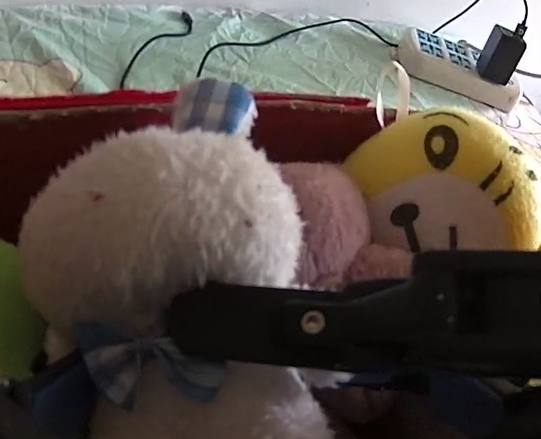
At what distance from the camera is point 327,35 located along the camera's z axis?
2.019 ft

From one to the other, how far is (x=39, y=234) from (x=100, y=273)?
2.4 cm

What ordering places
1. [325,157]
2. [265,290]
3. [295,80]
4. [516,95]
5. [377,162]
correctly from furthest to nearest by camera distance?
[516,95] → [295,80] → [325,157] → [377,162] → [265,290]

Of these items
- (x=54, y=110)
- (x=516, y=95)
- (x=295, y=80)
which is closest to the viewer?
(x=54, y=110)

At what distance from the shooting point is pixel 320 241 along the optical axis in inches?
7.25

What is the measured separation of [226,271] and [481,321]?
0.061 metres

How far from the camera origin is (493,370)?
7.5 cm

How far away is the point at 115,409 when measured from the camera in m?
0.113

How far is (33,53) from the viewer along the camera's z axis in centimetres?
44.4

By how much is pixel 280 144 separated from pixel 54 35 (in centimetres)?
35.1

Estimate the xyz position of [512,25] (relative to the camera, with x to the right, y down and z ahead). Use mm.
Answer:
(408, -330, 766)

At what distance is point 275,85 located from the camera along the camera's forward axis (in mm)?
505

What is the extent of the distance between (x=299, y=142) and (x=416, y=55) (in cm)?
40.5

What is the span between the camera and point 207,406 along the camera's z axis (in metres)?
0.109

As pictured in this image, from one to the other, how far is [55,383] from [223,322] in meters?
0.040

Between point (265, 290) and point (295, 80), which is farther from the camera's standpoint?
point (295, 80)

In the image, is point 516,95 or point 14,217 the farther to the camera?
point 516,95

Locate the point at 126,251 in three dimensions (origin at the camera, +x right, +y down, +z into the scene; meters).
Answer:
(-0.033, 0.007, 0.115)

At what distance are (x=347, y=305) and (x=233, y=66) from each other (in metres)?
0.453

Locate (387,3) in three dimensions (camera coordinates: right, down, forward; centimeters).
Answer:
(16.5, -30.5, 67.5)

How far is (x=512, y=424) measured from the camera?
78mm

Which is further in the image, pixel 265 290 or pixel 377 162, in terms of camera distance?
pixel 377 162

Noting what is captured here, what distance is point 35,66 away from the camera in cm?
43.1
